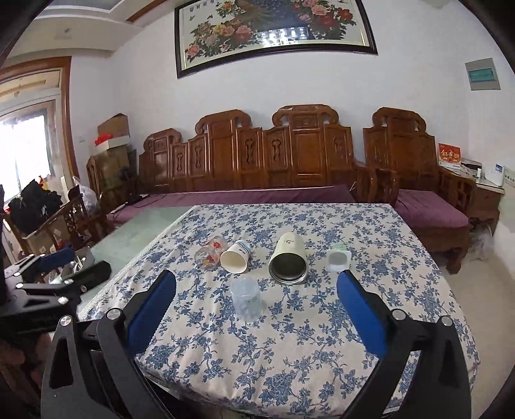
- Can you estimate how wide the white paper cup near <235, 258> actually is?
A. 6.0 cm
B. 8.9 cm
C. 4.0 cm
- B
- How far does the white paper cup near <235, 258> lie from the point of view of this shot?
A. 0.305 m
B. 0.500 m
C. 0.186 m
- B
